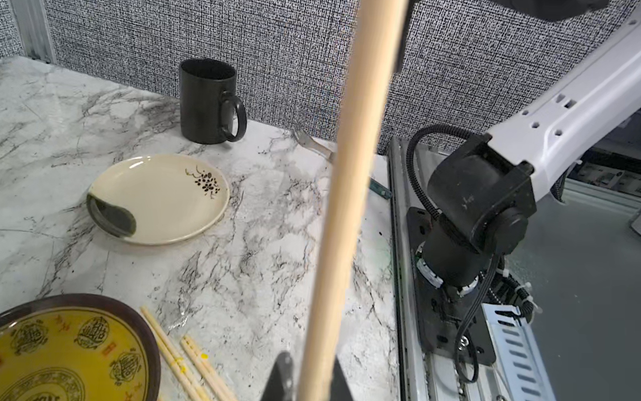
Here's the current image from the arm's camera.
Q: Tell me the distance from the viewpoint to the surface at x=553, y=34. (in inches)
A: approximately 20.8 in
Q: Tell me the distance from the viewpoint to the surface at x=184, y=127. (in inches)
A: approximately 18.7 in
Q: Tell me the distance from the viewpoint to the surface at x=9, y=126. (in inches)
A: approximately 16.0 in
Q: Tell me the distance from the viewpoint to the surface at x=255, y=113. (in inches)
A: approximately 25.7 in
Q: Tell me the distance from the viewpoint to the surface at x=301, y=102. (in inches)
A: approximately 24.9 in
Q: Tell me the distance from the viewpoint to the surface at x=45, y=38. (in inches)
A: approximately 23.5 in
